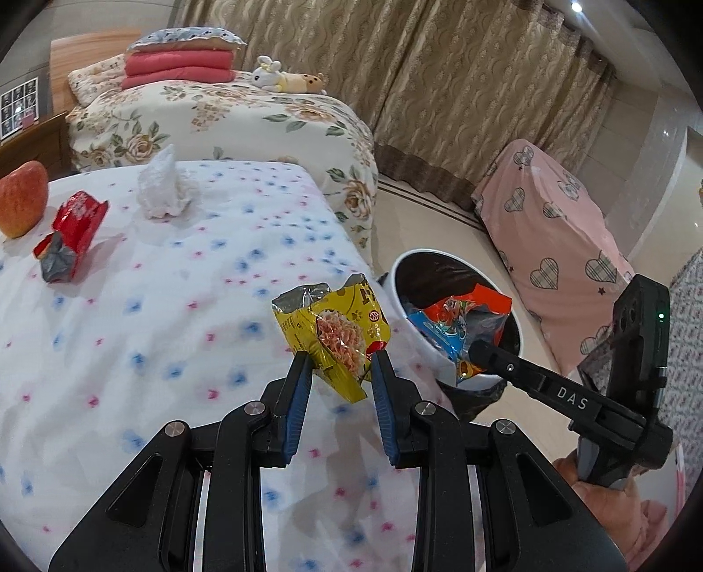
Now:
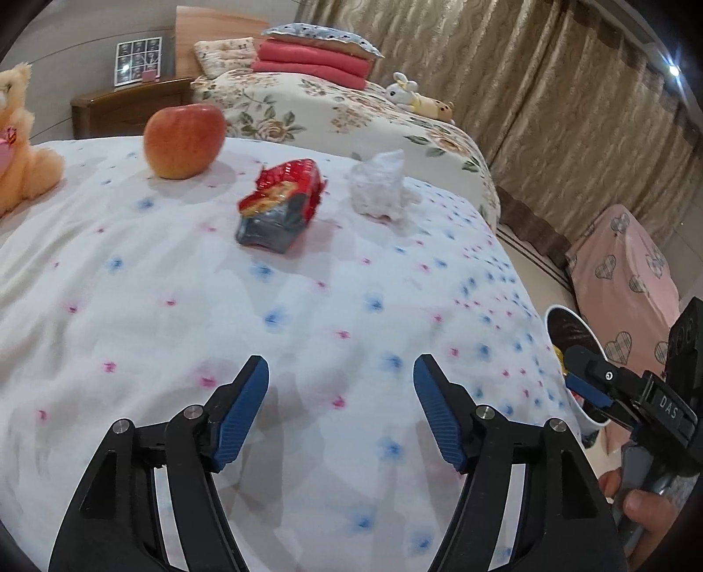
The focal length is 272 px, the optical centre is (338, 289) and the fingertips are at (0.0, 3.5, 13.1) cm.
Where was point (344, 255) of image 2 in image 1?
[120, 267]
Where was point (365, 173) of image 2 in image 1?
[145, 178]
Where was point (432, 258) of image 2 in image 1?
[210, 242]
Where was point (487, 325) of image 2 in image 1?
[263, 298]
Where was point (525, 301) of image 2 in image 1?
[345, 257]
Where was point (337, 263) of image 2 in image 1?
[111, 276]
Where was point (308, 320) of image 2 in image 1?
[78, 335]
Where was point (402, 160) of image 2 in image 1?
[170, 155]
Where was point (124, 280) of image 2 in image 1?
out of view
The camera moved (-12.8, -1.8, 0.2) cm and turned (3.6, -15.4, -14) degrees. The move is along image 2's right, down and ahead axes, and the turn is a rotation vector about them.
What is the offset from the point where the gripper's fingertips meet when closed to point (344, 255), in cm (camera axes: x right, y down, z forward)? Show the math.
In image 1: (120, 267)
Lens distortion: too large to triangulate
Depth ≈ 21.3 cm
Right of the camera = (x − centre x) × depth ÷ focal length = (344 − 338) × 21.3 ÷ 272 = 0.5 cm
Down from the camera = (y − centre y) × depth ÷ focal length = (255 − 289) × 21.3 ÷ 272 = -2.7 cm
From the fingertips = (right, down, depth) − fingertips = (0.5, -2.7, 21.3) − (0.0, 3.5, 13.1) = (0.5, -6.2, 8.2) cm
Is that point where the fingertips would close? no
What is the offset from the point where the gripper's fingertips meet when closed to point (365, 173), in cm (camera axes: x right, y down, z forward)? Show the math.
In image 1: (145, 178)
Lens distortion: too large to triangulate
Depth ≈ 24.8 cm
Right of the camera ≈ 2.7 cm
Down from the camera ≈ -11.3 cm
From the fingertips = (right, down, depth) − fingertips = (2.7, -11.3, 24.8) − (0.0, 3.5, 13.1) = (2.7, -14.8, 11.7) cm
Is that point where the fingertips would close? no
